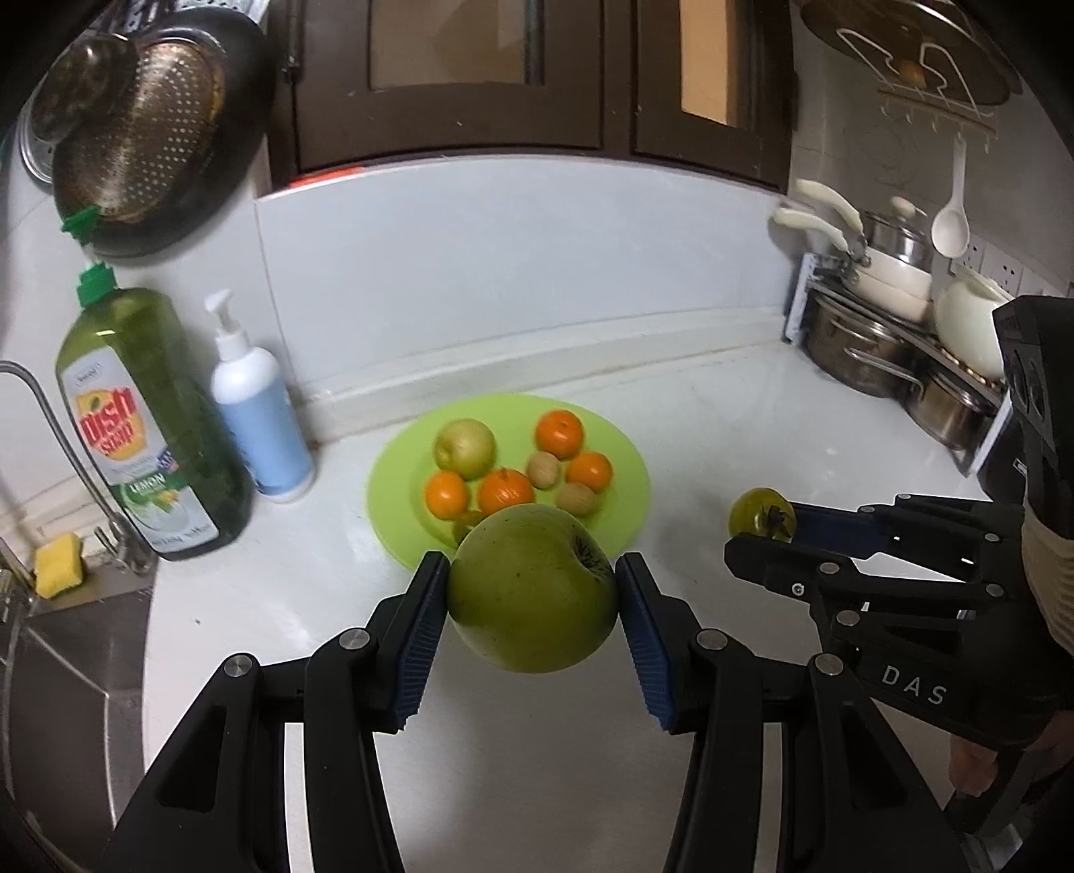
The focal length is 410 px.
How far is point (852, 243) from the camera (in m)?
0.425
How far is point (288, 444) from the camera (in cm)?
29.5
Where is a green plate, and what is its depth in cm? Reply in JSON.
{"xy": [404, 526], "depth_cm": 28.5}
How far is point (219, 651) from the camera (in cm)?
20.6
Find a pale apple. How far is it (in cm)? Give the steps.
Location: (464, 446)
Endpoints: (437, 435), (494, 459)
Size in pixels = √((494 − 437)² + (459 − 435)²) = 62 px
True size ≈ 4.8 cm
Distance from the camera = focal length × true size ÷ size in pixels = 410 × 4.8 ÷ 62 = 31.7 cm
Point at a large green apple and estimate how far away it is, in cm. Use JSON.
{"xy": [531, 586], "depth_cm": 9.5}
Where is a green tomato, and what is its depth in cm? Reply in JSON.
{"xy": [762, 510], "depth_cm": 14.4}
